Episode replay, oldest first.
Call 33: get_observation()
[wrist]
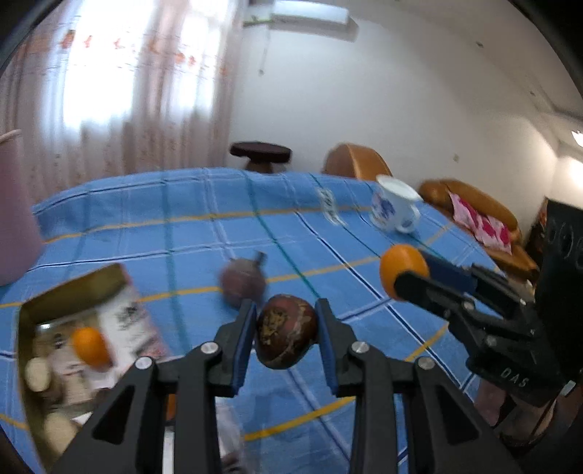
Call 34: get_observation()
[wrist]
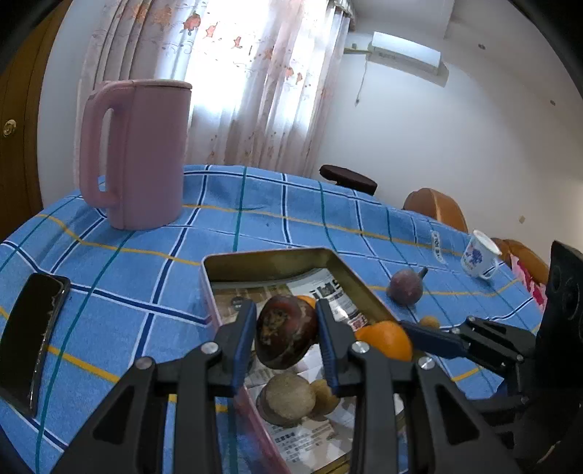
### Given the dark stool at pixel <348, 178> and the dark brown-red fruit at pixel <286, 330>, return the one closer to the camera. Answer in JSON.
{"value": "dark brown-red fruit"}

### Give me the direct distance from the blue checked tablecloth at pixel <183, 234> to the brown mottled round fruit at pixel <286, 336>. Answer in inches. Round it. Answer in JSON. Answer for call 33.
{"value_in": 10}

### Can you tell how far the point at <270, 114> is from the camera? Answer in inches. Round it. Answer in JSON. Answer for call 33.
{"value_in": 85}

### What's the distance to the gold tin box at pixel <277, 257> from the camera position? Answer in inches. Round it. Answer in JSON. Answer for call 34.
{"value_in": 9}

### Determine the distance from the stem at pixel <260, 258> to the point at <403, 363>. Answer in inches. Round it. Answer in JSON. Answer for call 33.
{"value_in": 7}

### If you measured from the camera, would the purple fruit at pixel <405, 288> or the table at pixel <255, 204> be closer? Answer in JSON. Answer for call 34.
{"value": "purple fruit"}

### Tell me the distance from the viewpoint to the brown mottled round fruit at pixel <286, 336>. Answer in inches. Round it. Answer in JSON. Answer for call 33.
{"value_in": 4}

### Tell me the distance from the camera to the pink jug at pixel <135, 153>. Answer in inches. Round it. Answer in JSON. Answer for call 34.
{"value_in": 9}

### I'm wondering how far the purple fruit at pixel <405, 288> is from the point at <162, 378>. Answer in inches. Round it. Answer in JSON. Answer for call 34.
{"value_in": 11}

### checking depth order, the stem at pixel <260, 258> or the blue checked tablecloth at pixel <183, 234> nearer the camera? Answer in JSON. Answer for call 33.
{"value": "stem"}

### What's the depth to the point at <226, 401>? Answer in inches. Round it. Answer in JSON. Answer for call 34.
{"value_in": 5}

